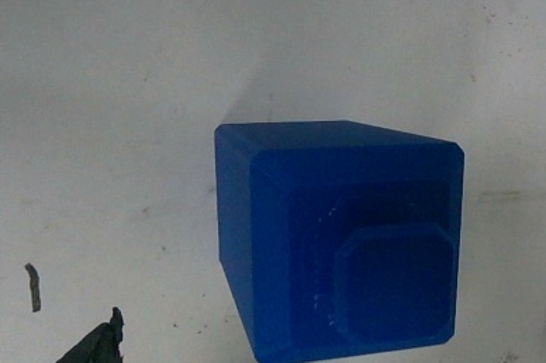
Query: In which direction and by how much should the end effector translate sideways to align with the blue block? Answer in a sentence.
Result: With respect to the gripper tips, the lateral displacement of the blue block is 3 mm to the right.
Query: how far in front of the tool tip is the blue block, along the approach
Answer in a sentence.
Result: The forward offset of the blue block from the gripper's fingertips along the gripper's pointing direction is 17 mm.
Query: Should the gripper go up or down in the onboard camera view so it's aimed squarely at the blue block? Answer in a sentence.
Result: To point right at the blue block, the image-frame shift for the gripper is up.
